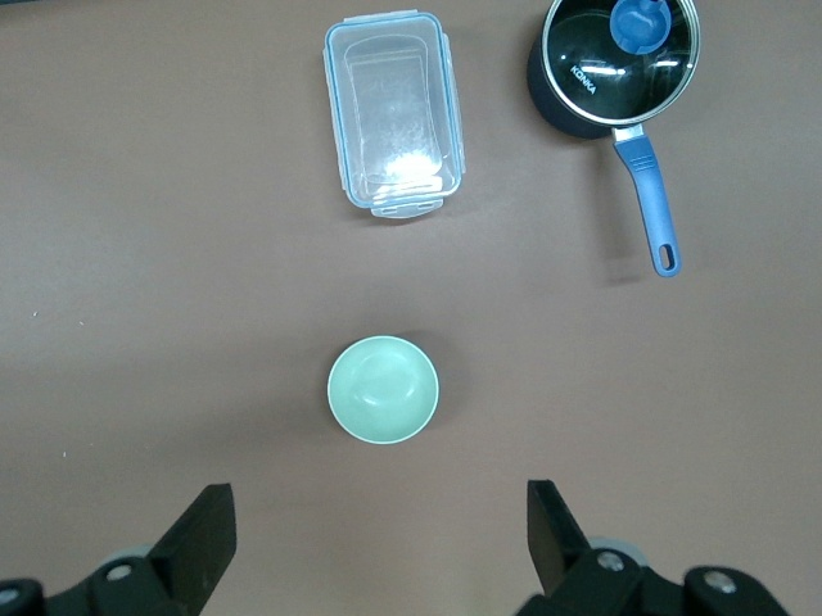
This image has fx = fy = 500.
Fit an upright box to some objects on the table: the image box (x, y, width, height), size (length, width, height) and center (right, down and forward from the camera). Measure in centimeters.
1. clear plastic food container: [324, 10, 141, 208]; [22.1, 14.3, 5.5]; [-1.7, -22.0, 58.8] cm
2. mint green bowl: [328, 336, 111, 108]; [13.4, 13.1, 2.5]; [-3.4, 10.3, 63.3] cm

